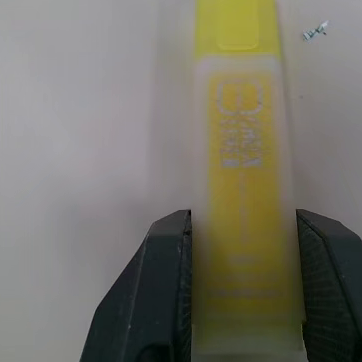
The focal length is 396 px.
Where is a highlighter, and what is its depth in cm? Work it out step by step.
Location: (243, 157)
Opposite edges: (195, 162), (290, 162)
Size in pixels = 290 - 195 = 95 px
True size ≈ 2.1 cm
Distance = focal length × true size / size in pixels = 396 × 2.1 / 95 = 8.8 cm
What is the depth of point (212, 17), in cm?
10.2
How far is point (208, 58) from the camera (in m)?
0.098
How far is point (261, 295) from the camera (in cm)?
7.8
